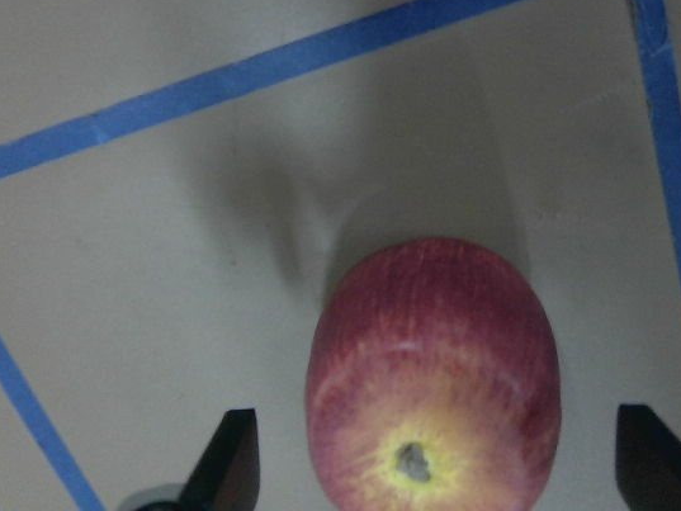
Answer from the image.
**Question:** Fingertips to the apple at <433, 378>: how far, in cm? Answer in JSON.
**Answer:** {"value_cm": 3.0}

